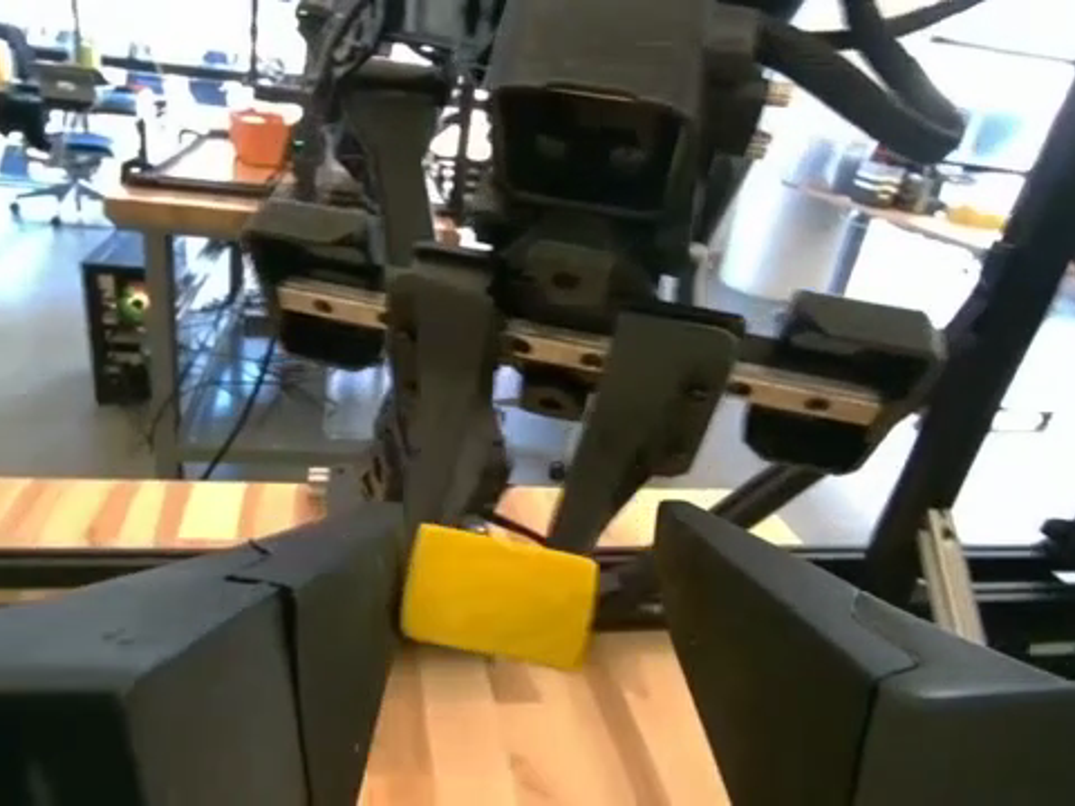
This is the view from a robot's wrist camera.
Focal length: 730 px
**Is the yellow block near <498, 596>'s width bigger than 3.5 cm?
(a) No
(b) Yes**
a

**At what distance from the camera does the yellow block near <498, 596> appear?
(a) 2.3 cm
(b) 9.9 cm
(c) 4.8 cm
(d) 1.1 cm**
b

**How long is the yellow block near <498, 596> in actual size?
(a) 1.5 cm
(b) 0.9 cm
(c) 2.5 cm**
c

